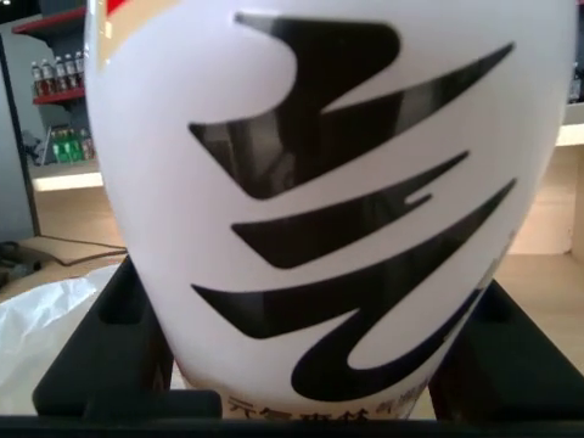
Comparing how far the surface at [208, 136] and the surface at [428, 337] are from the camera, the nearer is the surface at [208, 136].
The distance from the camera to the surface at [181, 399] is 0.06 meters.
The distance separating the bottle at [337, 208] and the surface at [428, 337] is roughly 0.03 meters.
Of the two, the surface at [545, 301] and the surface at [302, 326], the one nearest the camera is the surface at [302, 326].
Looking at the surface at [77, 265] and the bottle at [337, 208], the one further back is the surface at [77, 265].
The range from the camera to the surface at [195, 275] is 0.06 meters.
